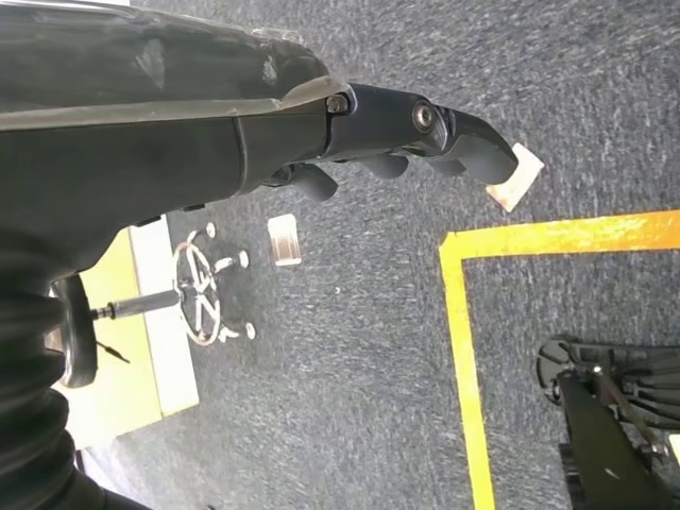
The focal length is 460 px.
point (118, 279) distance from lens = 128 centimeters
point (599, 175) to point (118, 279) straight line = 120 centimeters
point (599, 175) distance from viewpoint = 50 centimeters
